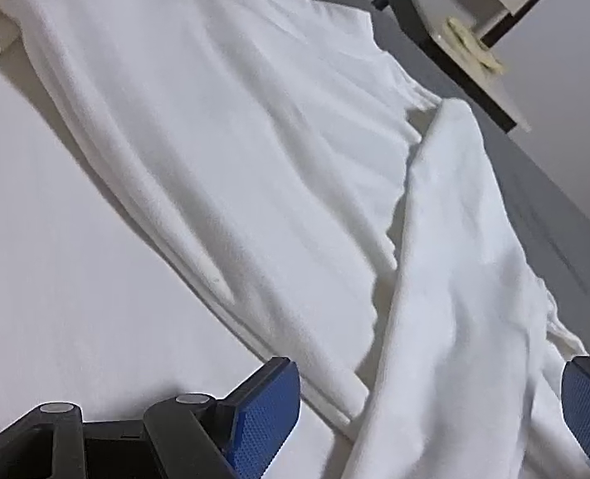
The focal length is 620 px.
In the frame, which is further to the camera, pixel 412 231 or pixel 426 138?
pixel 426 138

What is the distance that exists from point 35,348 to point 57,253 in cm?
3.3

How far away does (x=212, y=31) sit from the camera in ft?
1.03

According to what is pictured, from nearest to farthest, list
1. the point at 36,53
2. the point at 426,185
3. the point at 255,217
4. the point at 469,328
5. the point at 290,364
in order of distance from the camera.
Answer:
the point at 290,364
the point at 36,53
the point at 255,217
the point at 469,328
the point at 426,185

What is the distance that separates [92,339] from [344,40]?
0.37 m

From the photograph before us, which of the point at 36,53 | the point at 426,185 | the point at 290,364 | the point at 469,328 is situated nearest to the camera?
the point at 290,364

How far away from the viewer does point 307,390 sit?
0.21 meters

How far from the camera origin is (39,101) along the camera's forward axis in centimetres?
19.5

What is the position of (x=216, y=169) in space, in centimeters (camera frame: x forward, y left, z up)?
(24.5, 3.1, 2.7)

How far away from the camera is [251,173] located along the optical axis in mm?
264

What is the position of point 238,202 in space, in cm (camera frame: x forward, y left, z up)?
(24.3, 2.2, 1.4)

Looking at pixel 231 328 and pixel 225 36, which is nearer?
pixel 231 328

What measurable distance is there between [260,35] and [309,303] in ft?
0.62

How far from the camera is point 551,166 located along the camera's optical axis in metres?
2.33

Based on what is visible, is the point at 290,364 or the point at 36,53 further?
the point at 36,53

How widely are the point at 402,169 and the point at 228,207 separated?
7.56 inches

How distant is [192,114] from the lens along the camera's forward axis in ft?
0.83

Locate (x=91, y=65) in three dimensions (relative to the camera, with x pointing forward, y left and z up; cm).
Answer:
(21.5, 7.6, 6.1)

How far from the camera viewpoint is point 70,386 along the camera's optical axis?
149mm

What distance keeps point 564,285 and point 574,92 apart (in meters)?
1.81

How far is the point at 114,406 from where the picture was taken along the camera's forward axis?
0.511 ft

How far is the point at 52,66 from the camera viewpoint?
19.4cm

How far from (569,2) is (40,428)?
2136 millimetres
